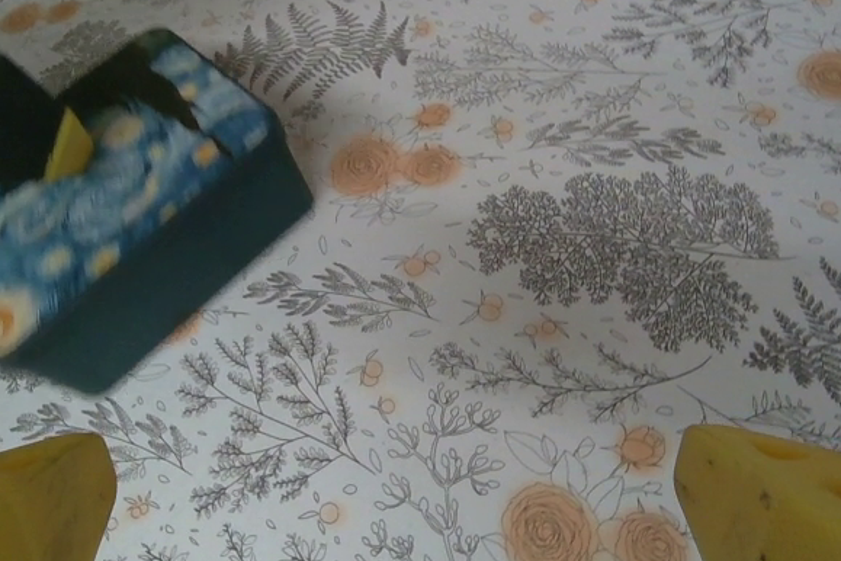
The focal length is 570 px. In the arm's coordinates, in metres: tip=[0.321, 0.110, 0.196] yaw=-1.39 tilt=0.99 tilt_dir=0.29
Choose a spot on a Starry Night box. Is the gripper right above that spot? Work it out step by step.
Starry Night box: pixel (68, 275)
Going straight down, the gripper lands at: (461, 532)
Offset right in the picture ≈ -0.163 m
Offset up in the picture ≈ 0.103 m
Picture right, in the arm's axes = (cos(yaw), sin(yaw)) = (cos(-1.39), sin(-1.39)) = (0.180, -0.984)
Picture up, in the arm's axes = (-sin(yaw), cos(yaw)) = (0.984, 0.180)
Move = offset right × picture right + offset up × picture up = -0.163 × (0.180, -0.984) + 0.103 × (0.984, 0.180) = (0.072, 0.179) m
New position = tip + move = (0.321, 0.110) + (0.072, 0.179) = (0.393, 0.289) m
Length of the move = √(0.072² + 0.179²) = 0.193 m
Lined up (within 0.02 m)? 0.193 ≥ 0.02, so no
